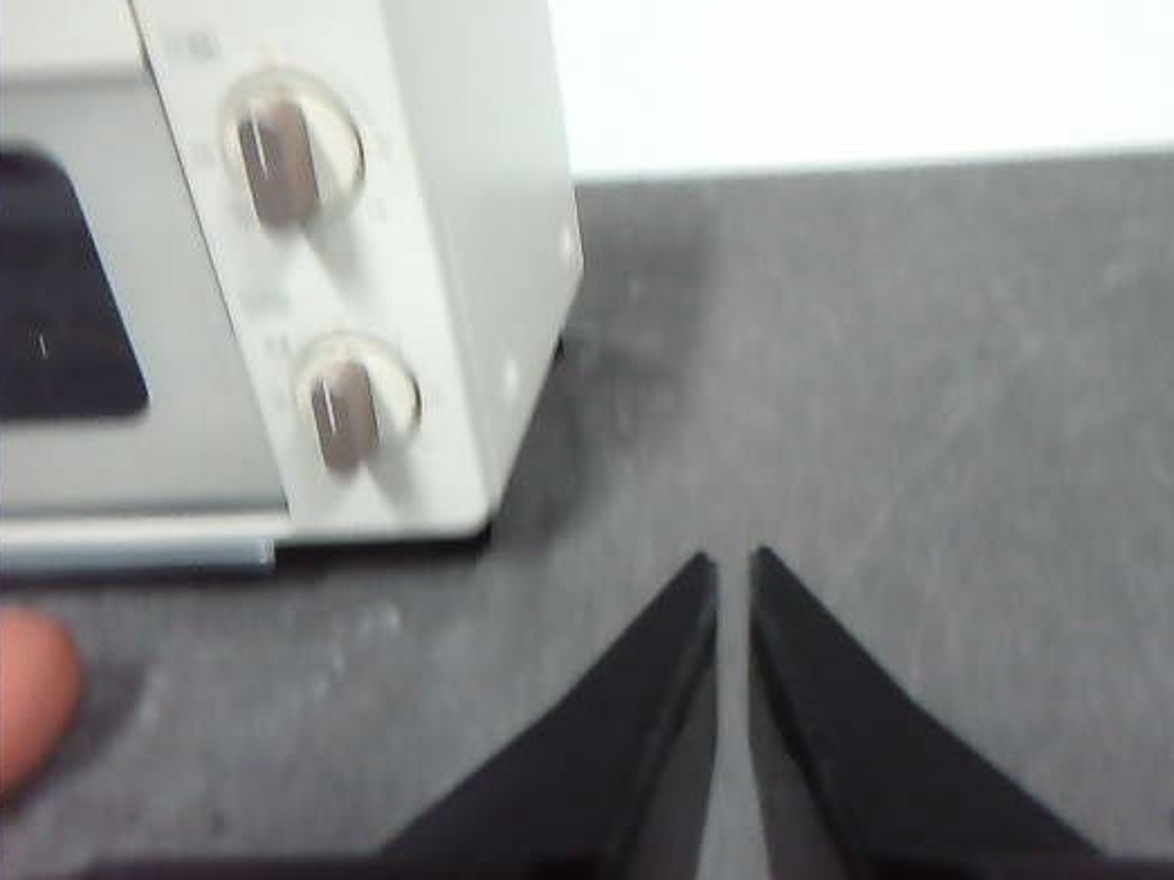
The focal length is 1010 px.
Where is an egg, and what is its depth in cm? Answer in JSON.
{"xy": [32, 649], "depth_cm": 28.3}
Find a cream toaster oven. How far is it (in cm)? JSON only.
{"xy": [288, 234], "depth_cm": 28.2}
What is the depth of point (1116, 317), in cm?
50.0
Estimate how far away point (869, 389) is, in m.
0.450
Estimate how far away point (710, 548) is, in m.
0.357
